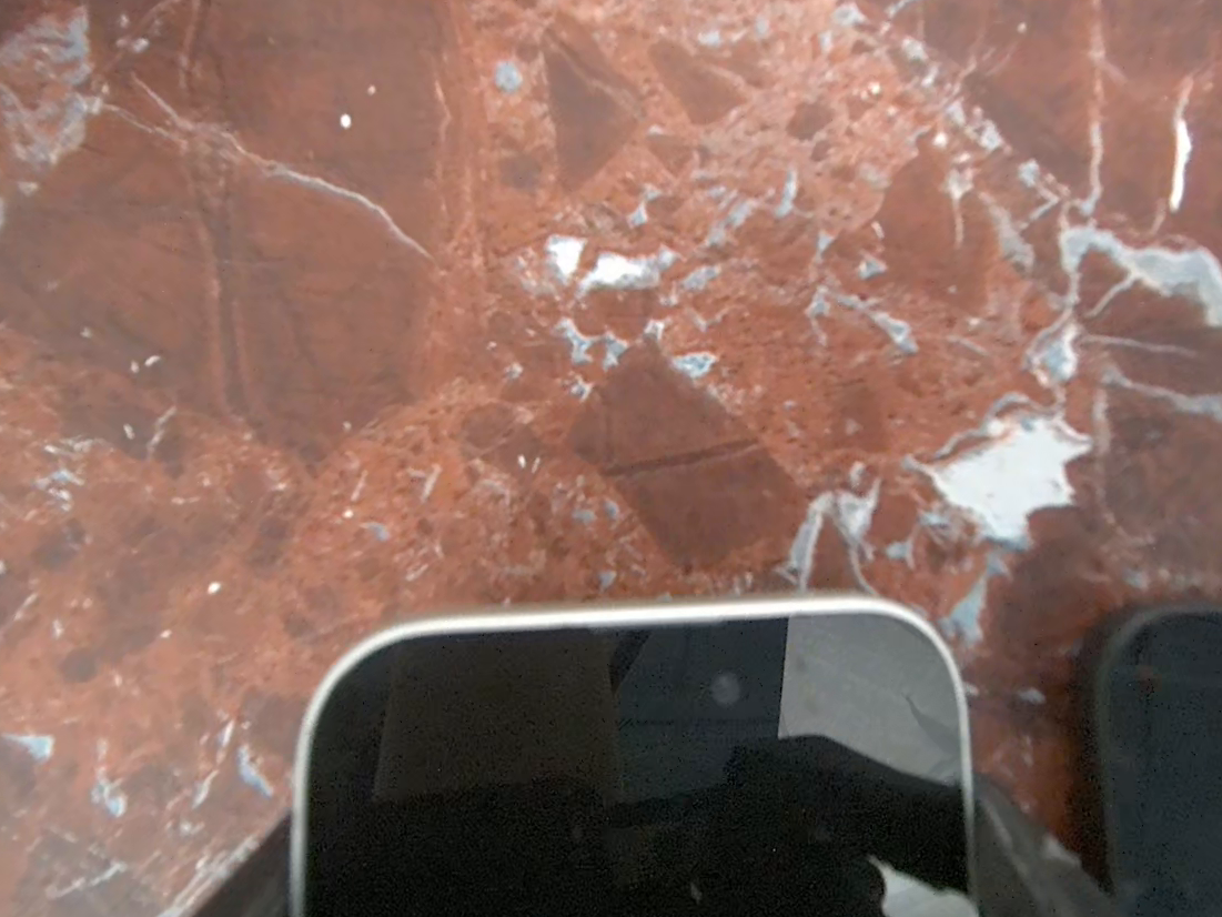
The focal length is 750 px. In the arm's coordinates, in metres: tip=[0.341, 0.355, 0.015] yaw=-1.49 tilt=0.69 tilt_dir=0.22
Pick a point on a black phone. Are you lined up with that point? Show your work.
Black phone: pixel (633, 818)
Spot straight below the gripper: (637, 806)
Offset right in the image: about 0.001 m
Offset up in the image: about 0.004 m
Image right, in the arm's axes = (cos(yaw), sin(yaw)) = (cos(-1.49), sin(-1.49)) = (0.081, -0.997)
Image up, in the arm's axes = (-sin(yaw), cos(yaw)) = (0.997, 0.081)
Move = offset right * image right + offset up * image up = 0.001 * (0.081, -0.997) + 0.004 * (0.997, 0.081) = (0.004, -0.001) m
New position = tip + move = (0.341, 0.355) + (0.004, -0.001) = (0.345, 0.354) m
Distance to move = sqrt(0.004^2 + (-0.001)^2) = 0.004 m
Lined up (within 0.02 m)? 0.004 < 0.02, so yes
